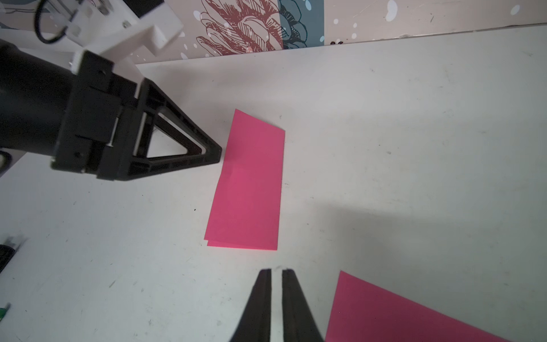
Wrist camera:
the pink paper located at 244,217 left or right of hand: Left
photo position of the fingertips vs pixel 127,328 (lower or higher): Higher
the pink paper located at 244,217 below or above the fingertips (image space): Above
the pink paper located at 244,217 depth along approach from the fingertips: 3.7 in
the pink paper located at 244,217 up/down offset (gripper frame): 1.7 in down
